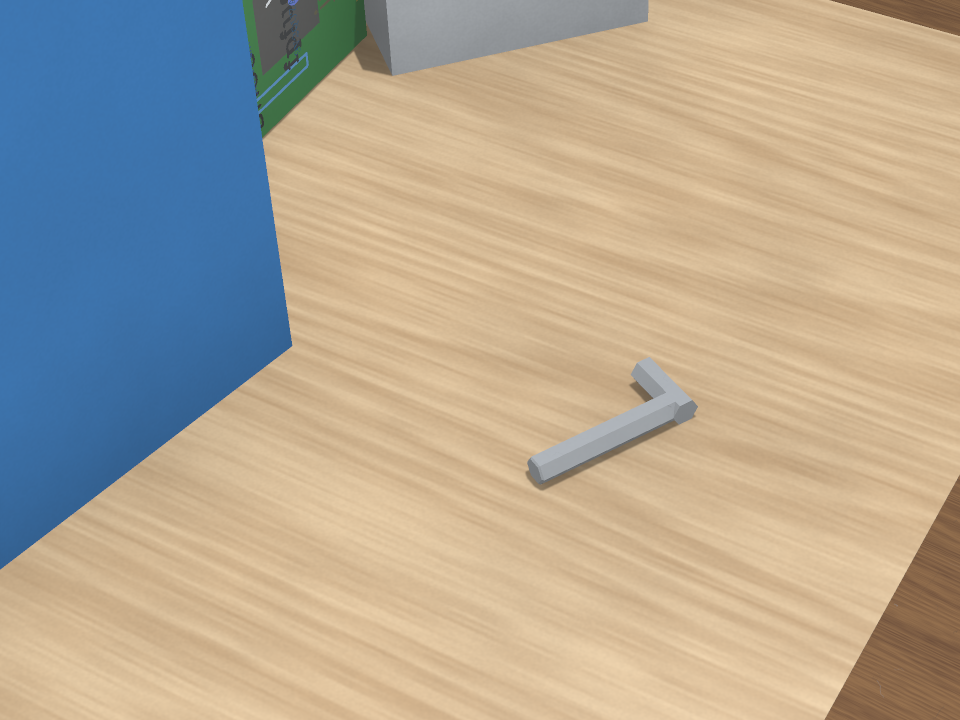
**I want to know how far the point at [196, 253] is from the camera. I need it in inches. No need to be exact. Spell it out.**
Fourteen inches

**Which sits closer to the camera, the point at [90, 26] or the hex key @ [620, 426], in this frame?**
The point at [90, 26]

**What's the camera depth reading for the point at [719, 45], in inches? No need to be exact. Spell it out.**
Nineteen inches

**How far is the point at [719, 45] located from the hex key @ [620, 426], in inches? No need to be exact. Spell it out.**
Six inches

